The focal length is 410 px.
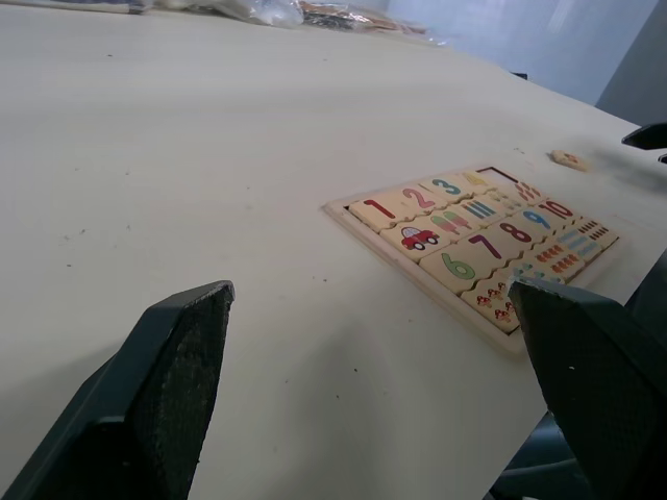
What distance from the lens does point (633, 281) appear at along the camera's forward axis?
0.263 metres

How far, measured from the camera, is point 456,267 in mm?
220

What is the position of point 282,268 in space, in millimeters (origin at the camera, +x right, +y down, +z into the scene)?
(-24, 9, 187)

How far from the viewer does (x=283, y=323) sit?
0.161 meters

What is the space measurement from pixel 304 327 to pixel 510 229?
171mm

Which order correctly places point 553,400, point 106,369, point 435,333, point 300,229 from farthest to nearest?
1. point 300,229
2. point 435,333
3. point 553,400
4. point 106,369

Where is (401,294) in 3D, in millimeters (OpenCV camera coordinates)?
(31, 22, 195)

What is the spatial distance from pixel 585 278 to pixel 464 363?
12.7cm

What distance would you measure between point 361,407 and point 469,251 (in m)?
0.128

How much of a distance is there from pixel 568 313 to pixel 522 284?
0.019m

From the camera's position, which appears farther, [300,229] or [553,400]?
[300,229]

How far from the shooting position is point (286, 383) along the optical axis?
139 millimetres

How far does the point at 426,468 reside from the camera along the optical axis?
0.129m

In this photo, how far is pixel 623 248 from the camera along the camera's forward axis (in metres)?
0.296

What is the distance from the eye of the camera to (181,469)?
6.9cm

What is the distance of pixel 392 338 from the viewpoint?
6.69 inches

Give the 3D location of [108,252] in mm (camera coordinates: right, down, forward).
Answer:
(-93, 2, 167)

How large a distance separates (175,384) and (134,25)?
20.21 inches

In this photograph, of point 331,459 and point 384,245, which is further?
point 384,245

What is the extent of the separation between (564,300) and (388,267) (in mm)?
129

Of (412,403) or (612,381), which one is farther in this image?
(412,403)

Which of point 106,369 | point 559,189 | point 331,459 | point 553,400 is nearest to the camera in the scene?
point 106,369

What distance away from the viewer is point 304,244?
20.7 centimetres
